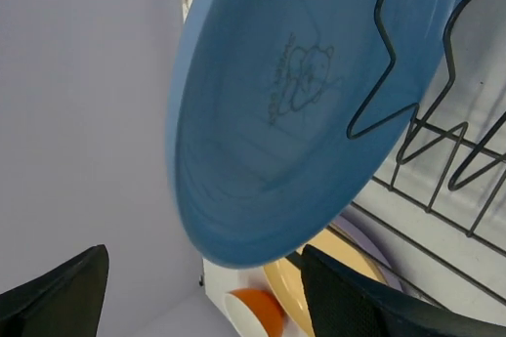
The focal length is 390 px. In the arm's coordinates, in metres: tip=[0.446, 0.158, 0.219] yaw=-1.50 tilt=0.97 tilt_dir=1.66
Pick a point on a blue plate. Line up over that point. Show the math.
Blue plate: pixel (281, 55)
Spot straight below the gripper: (487, 82)
Gap right in the picture ≈ -0.033 m
Gap up in the picture ≈ 0.045 m
Picture right, in the arm's axes = (cos(yaw), sin(yaw)) = (cos(-1.50), sin(-1.50)) = (0.071, -0.997)
Picture up, in the arm's axes = (-sin(yaw), cos(yaw)) = (0.997, 0.071)
Move = gap right · picture right + gap up · picture up = -0.033 · (0.071, -0.997) + 0.045 · (0.997, 0.071) = (0.043, 0.036) m
New position = tip + move = (0.446, 0.158) + (0.043, 0.036) = (0.489, 0.194) m
Distance to move = √(0.043² + 0.036²) = 0.056 m
Lined up before the move (within 0.02 m)? 0.056 ≥ 0.02, so no
